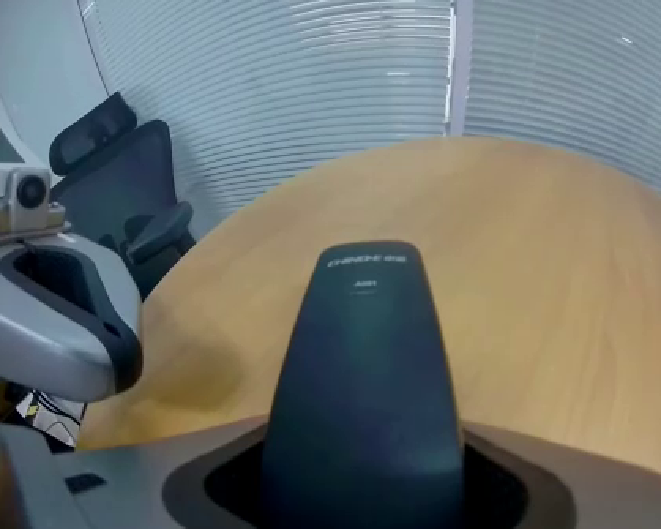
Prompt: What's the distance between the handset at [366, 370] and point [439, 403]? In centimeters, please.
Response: 2.6 centimetres.

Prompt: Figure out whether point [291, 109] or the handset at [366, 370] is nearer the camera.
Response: The handset at [366, 370].

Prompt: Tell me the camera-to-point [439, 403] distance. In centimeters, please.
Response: 6.1 centimetres.

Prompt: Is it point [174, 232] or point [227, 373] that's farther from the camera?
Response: Point [174, 232].

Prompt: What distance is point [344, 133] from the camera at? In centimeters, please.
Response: 58.7 centimetres.

